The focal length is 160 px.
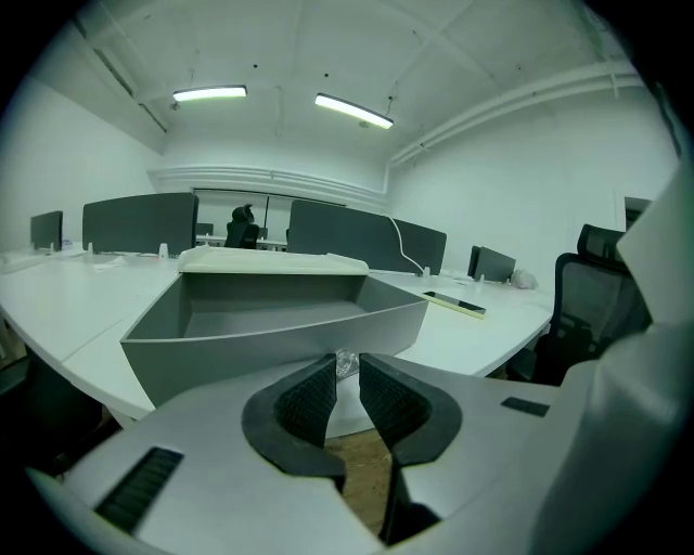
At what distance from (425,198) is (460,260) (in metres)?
1.294

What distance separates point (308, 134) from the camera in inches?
108.94

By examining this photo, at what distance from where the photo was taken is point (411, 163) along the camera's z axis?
2.868m

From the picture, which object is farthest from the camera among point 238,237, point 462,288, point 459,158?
point 459,158

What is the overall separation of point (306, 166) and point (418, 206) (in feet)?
7.786

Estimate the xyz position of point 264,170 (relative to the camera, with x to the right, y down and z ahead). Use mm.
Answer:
(-1467, -1846, 2402)

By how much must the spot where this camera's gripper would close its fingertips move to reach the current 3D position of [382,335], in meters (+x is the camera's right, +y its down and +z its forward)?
(0.021, -0.003, 0.022)

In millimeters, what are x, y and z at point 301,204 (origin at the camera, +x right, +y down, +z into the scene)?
(-169, -263, 562)

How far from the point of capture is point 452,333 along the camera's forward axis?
227 mm

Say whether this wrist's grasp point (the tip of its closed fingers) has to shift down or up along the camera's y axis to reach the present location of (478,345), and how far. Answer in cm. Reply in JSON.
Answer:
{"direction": "down", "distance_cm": 4.9}

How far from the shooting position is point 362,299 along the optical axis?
0.875ft

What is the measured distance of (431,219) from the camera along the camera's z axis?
250.1 cm

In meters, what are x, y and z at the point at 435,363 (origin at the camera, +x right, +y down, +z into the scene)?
(0.097, 0.098, 0.158)

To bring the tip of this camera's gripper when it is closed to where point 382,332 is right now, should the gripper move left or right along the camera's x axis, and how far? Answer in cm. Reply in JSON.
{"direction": "right", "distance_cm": 2.0}

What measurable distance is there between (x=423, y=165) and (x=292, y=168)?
256.4 cm

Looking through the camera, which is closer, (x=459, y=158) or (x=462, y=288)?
(x=462, y=288)

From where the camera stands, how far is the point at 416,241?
75.7 cm

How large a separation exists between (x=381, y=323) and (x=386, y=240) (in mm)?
628

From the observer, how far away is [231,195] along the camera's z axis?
280.9 cm

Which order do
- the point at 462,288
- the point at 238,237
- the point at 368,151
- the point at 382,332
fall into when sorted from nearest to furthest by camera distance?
the point at 382,332
the point at 462,288
the point at 238,237
the point at 368,151

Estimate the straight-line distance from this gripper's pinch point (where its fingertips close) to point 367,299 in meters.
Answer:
0.152

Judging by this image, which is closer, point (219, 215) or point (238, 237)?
point (238, 237)

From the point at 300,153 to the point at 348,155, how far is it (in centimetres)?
104.3

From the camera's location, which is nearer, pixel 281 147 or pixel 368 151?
pixel 281 147

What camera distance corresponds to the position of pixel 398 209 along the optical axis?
3.285 meters

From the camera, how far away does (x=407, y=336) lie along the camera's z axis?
0.151m

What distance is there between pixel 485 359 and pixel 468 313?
0.177 metres
